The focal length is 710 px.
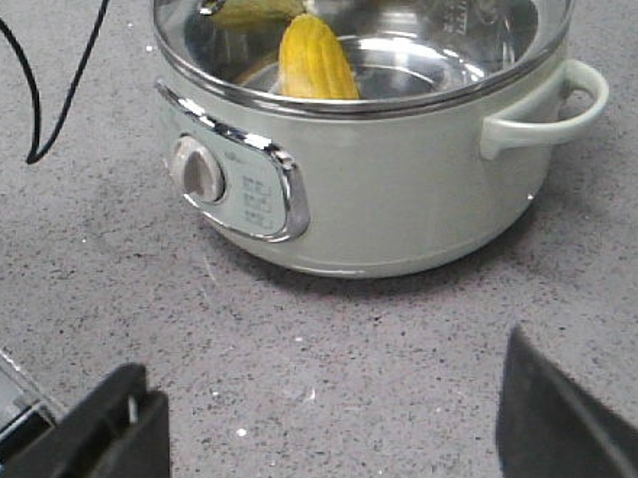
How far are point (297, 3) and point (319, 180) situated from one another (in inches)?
7.81

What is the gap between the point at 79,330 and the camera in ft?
1.393

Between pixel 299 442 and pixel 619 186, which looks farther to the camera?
pixel 619 186

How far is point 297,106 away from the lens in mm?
335

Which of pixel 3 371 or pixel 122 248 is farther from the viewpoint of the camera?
pixel 122 248

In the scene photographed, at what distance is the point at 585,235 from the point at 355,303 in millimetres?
155

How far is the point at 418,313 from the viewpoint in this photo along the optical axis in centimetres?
42.0

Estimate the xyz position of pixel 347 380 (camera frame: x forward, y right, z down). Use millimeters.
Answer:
(391, 15, 77)

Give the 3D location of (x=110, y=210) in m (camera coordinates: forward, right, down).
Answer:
(0.495, -0.144, -0.020)

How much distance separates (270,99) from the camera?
34.0 cm

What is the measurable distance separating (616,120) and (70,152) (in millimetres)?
412

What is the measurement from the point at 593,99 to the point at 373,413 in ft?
0.644

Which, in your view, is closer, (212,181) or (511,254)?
(212,181)

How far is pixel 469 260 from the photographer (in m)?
0.446

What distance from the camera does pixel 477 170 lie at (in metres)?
0.367

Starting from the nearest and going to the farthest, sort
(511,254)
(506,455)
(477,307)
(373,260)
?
1. (506,455)
2. (373,260)
3. (477,307)
4. (511,254)

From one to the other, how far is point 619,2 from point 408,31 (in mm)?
262

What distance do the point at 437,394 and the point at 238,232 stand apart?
0.456 feet

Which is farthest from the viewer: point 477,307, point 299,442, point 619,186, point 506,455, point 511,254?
point 619,186

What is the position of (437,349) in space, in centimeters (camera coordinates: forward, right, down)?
(40.2, 6.6, 6.2)

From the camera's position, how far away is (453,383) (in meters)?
0.387

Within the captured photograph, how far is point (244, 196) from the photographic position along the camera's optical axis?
37.8 cm

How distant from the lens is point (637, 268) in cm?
43.5
